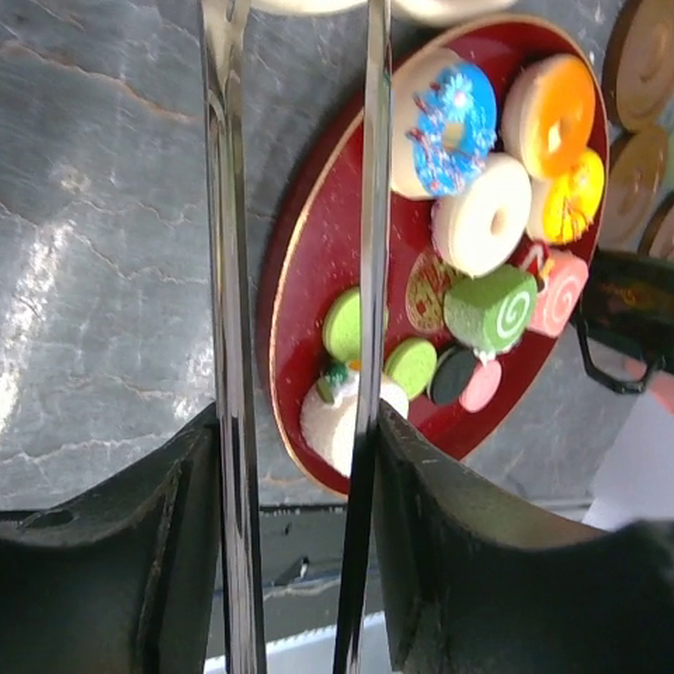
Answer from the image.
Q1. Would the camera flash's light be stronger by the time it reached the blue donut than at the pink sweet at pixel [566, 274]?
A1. yes

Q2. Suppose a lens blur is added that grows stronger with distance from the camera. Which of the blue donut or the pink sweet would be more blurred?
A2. the pink sweet

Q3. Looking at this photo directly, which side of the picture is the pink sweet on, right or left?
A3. right

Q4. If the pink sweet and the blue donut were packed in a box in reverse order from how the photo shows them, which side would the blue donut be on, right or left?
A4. right

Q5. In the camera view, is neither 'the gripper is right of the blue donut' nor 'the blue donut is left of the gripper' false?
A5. no

